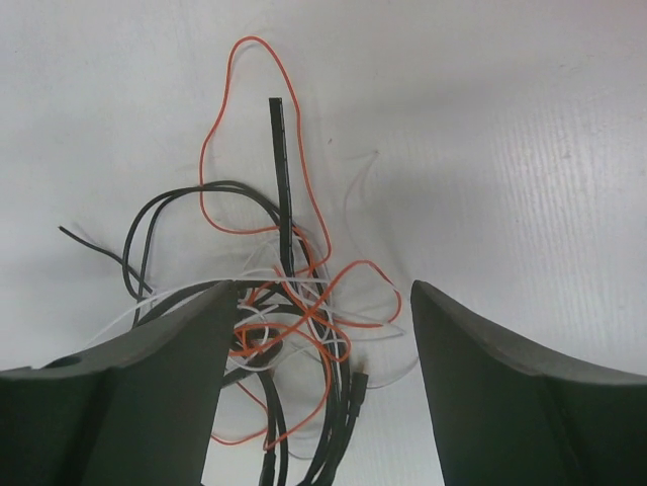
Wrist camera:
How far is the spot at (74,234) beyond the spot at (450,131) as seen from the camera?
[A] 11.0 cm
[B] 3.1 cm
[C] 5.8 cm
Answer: [A] 11.0 cm
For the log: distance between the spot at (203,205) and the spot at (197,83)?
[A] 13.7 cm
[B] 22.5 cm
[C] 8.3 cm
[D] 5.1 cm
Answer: [C] 8.3 cm
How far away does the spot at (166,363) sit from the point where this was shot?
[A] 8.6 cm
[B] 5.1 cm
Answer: [A] 8.6 cm
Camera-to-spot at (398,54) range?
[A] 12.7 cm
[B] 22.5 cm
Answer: [B] 22.5 cm
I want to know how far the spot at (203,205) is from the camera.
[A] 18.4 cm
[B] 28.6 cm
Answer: [B] 28.6 cm
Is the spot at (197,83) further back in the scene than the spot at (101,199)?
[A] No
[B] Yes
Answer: [A] No
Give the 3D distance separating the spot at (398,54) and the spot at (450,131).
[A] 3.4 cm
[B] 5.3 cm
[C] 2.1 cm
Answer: [B] 5.3 cm
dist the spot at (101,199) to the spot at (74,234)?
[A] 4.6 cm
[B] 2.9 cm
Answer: [A] 4.6 cm
